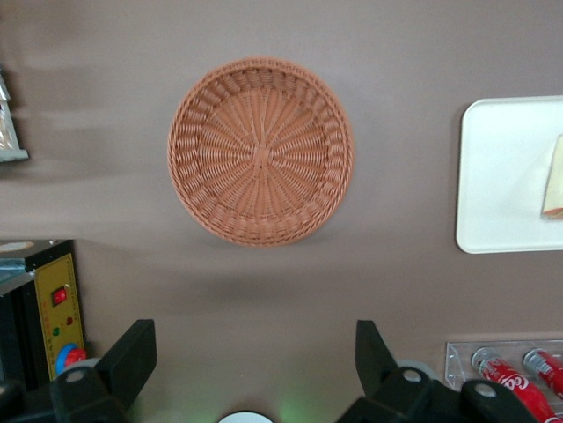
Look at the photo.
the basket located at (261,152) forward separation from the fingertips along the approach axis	433 mm
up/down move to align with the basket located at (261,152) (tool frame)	up 90 mm
